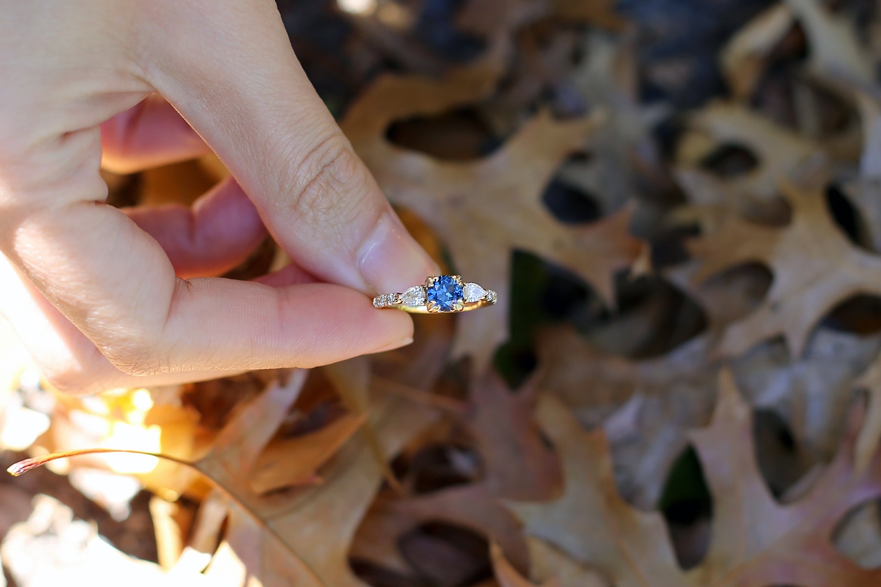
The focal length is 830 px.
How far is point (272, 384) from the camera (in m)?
0.147
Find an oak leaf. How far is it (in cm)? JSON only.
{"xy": [485, 194], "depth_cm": 18.2}
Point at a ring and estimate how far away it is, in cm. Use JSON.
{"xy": [439, 296], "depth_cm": 13.8}
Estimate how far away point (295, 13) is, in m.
0.204
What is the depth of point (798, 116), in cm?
21.6
